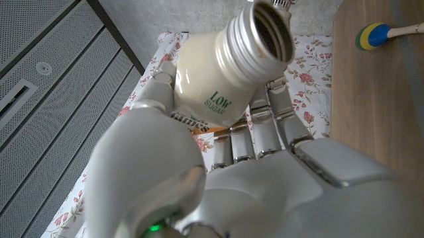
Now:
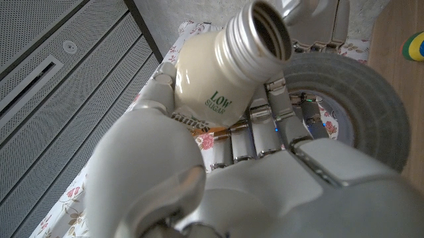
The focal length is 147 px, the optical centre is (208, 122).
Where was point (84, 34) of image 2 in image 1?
[59, 54]
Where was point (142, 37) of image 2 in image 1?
[121, 51]
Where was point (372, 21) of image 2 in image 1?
[332, 18]
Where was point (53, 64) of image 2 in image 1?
[26, 88]
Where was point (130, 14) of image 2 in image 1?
[106, 29]
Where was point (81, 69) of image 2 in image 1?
[58, 89]
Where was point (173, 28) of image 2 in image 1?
[152, 40]
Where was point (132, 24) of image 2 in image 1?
[110, 39]
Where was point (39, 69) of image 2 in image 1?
[11, 95]
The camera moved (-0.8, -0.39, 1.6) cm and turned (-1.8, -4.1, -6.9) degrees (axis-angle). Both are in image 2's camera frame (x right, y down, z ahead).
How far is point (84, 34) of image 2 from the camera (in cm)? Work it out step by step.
Match in image 1: (59, 54)
Lens distortion: small, but non-square pixels can throw off triangulation
Depth by eye ~ 98.9 cm
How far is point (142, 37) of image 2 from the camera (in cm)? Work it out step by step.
Match in image 1: (121, 51)
Lens distortion: small, but non-square pixels can throw off triangulation
Depth by eye ~ 135.6 cm
